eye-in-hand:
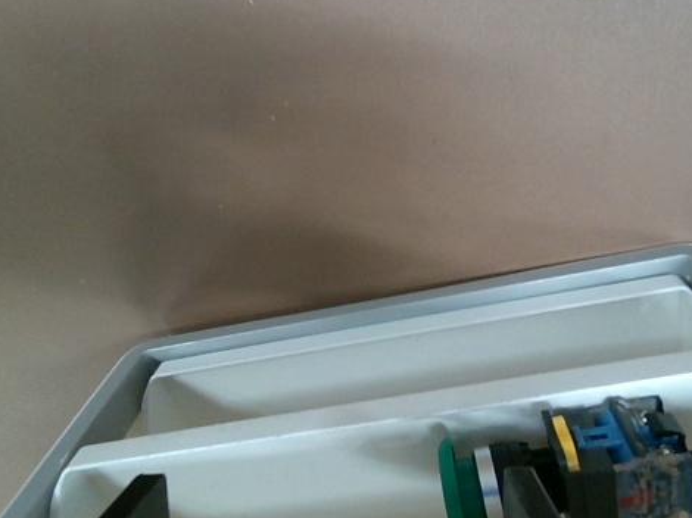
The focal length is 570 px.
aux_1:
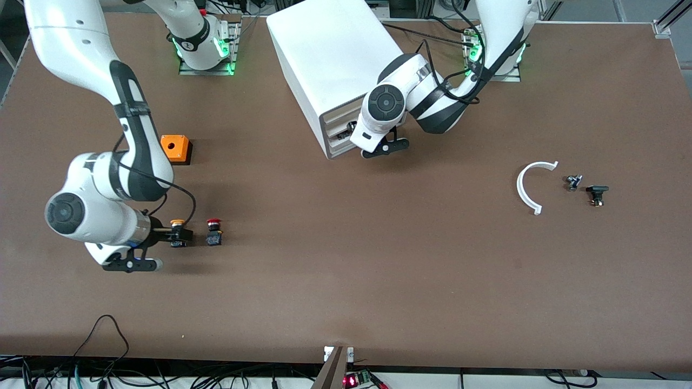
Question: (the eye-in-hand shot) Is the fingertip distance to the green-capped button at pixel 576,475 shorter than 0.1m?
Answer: yep

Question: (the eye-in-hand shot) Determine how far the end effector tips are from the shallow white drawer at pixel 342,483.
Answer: ~0.05m

